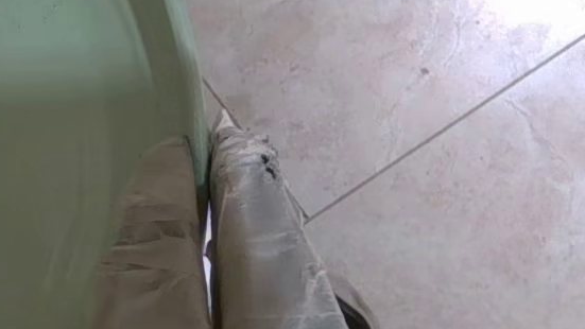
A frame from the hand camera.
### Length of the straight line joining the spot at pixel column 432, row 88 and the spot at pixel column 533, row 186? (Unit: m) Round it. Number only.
0.13

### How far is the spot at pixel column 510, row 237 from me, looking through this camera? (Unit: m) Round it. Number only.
0.73

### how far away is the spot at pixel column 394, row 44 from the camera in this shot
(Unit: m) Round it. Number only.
0.69

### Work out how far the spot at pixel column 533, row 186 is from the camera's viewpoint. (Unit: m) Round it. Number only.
0.72

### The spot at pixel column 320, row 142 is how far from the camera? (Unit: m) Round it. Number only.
0.71

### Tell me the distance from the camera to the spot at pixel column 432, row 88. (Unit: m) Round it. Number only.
0.70

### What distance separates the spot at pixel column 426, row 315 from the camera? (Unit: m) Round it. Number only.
0.74

